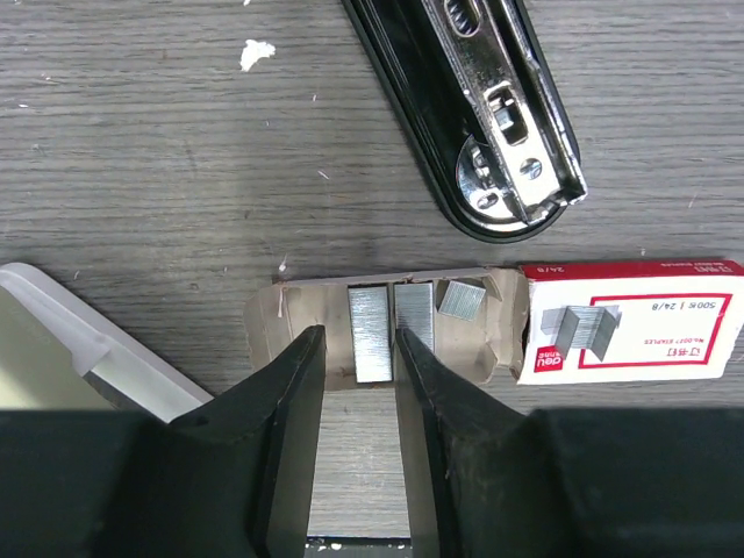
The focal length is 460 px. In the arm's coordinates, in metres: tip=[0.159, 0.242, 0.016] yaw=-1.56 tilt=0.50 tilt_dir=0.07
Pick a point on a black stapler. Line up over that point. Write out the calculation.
Black stapler: pixel (460, 66)
Going straight down, the gripper lands at: (359, 338)
Offset right in the picture ≈ 0.025 m
Offset up in the picture ≈ 0.080 m
Picture right, in the arm's axes = (cos(yaw), sin(yaw)) = (cos(-1.56), sin(-1.56)) = (0.011, -1.000)
Picture up, in the arm's axes = (-sin(yaw), cos(yaw)) = (1.000, 0.011)
Move = offset right × picture right + offset up × picture up = 0.025 × (0.011, -1.000) + 0.080 × (1.000, 0.011) = (0.080, -0.024) m
New position = tip + move = (0.159, 0.242) + (0.080, -0.024) = (0.239, 0.218) m
Length of the move = √(0.080² + (-0.024)²) = 0.084 m
Lined up before the move (within 0.02 m)? 0.084 ≥ 0.02, so no
